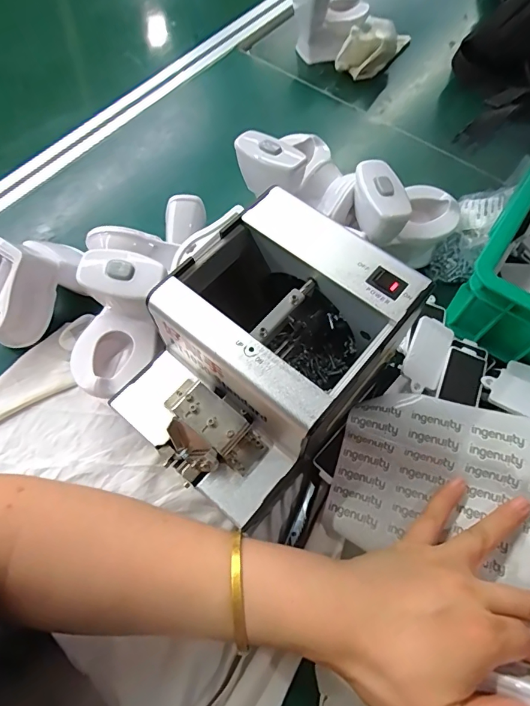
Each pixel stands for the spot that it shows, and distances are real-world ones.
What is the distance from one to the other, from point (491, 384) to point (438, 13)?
1.060 metres

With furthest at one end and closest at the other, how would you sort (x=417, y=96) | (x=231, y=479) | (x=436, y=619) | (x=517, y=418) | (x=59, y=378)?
1. (x=417, y=96)
2. (x=59, y=378)
3. (x=517, y=418)
4. (x=231, y=479)
5. (x=436, y=619)

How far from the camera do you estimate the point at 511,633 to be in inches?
9.06

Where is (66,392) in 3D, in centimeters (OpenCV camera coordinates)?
(-17.6, 3.5, 37.8)

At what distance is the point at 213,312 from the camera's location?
251mm

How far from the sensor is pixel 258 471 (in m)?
0.275

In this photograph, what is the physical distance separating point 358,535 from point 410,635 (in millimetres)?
86

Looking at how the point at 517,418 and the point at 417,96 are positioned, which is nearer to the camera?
the point at 517,418

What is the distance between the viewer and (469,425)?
317mm

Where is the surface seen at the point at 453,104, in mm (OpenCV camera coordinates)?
(244, -322, 551)

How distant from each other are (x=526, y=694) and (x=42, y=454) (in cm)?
36.1

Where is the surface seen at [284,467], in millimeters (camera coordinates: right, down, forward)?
(13, 74, 273)

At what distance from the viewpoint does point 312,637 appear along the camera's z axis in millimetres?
219

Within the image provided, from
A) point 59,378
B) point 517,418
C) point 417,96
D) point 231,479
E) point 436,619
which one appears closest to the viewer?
point 436,619

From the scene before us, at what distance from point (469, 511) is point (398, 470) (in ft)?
0.177

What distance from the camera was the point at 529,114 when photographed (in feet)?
1.570

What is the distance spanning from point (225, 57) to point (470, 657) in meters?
0.687

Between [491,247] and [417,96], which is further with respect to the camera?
[417,96]

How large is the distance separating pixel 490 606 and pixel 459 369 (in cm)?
17.5

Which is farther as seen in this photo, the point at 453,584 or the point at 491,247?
the point at 491,247

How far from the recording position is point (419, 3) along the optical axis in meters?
0.933

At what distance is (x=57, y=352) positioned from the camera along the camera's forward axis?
0.387 meters

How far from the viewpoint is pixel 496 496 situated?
0.305m
